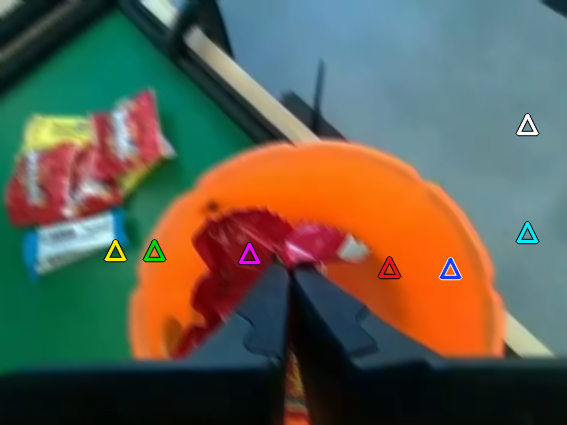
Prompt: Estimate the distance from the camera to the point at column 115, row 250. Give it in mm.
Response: 339

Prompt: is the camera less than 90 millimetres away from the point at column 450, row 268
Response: No.

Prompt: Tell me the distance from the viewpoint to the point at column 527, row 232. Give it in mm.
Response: 1175

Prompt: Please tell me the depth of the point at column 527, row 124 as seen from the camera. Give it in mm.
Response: 1273

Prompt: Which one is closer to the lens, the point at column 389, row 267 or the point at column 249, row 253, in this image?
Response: point at column 249, row 253

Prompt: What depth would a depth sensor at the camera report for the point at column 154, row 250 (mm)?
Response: 200

